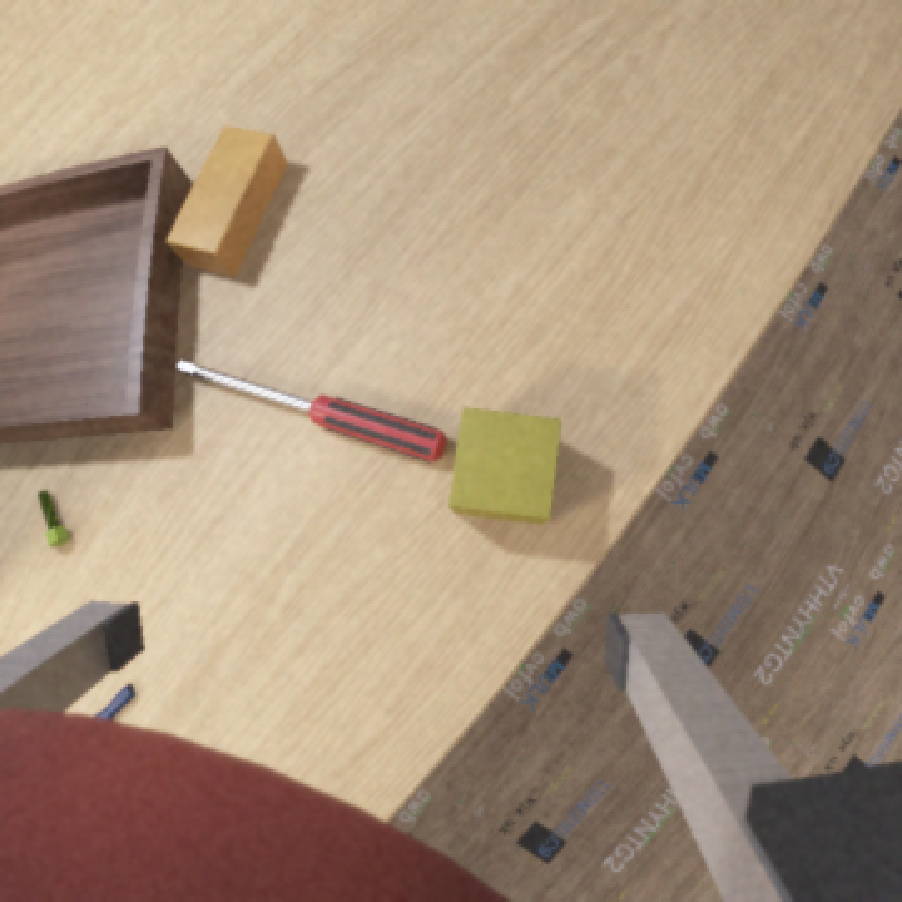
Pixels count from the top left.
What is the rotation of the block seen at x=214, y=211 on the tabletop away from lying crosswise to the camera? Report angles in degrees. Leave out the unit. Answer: 72
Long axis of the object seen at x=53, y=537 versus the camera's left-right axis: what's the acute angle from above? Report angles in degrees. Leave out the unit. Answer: 64
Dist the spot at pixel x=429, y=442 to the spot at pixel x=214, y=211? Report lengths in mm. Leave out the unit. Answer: 171
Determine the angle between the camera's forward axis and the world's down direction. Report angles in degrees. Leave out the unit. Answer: 10
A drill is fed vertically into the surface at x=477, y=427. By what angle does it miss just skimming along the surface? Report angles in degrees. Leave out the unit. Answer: 90
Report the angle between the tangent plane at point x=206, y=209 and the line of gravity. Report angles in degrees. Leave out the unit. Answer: 90
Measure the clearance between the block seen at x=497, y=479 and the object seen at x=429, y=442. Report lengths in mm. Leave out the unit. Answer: 7
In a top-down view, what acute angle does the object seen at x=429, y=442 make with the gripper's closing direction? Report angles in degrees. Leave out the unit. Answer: 18
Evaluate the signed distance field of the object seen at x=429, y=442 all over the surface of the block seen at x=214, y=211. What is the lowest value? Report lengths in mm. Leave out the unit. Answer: 54
